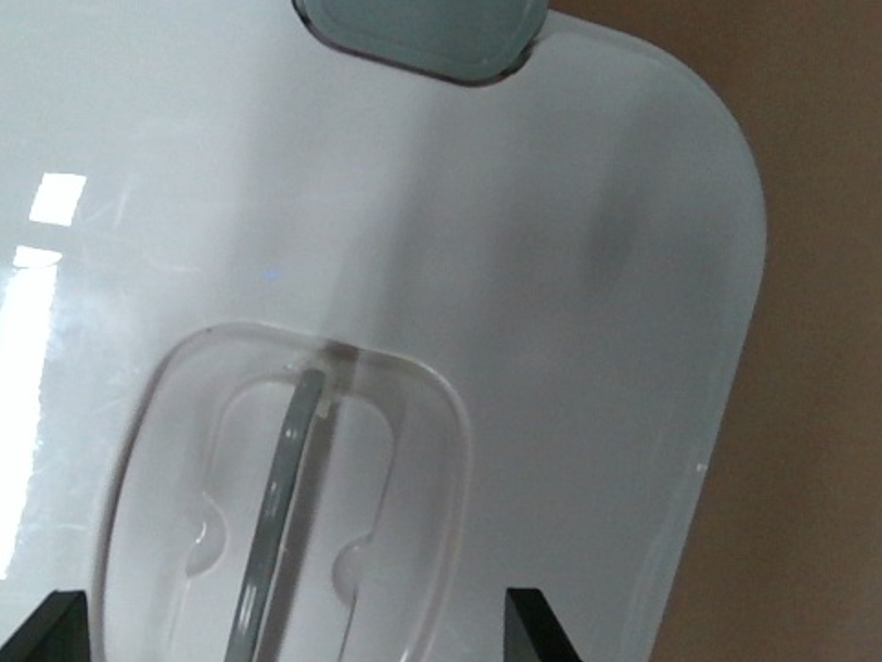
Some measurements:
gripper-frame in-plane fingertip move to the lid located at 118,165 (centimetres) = left 6 and up 11
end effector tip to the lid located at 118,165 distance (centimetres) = 14
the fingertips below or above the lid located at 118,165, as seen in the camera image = below
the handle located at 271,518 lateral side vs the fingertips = left
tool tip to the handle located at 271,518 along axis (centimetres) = 6
